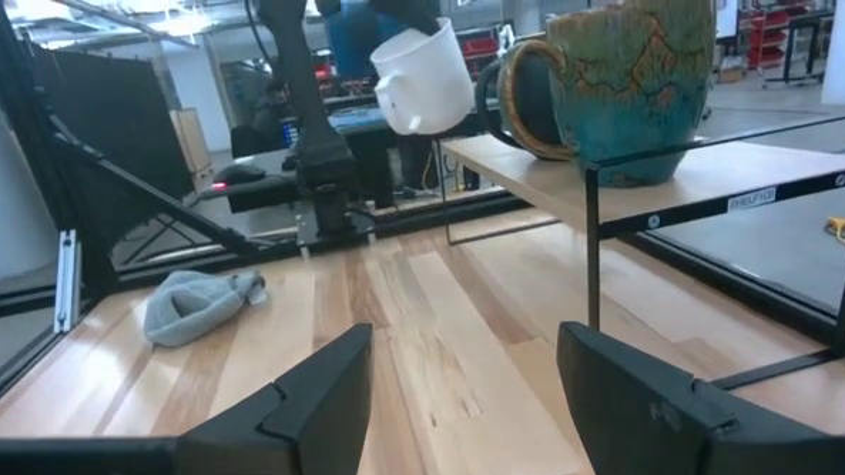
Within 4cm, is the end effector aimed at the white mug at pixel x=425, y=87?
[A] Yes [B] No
[B] No

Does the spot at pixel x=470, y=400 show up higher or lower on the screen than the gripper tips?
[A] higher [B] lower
[B] lower

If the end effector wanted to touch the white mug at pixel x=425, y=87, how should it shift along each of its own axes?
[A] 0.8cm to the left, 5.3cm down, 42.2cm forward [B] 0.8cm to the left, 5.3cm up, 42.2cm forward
[B] 0.8cm to the left, 5.3cm up, 42.2cm forward

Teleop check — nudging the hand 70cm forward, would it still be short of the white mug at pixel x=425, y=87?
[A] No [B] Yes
[A] No

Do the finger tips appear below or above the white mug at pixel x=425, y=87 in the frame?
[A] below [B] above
[A] below

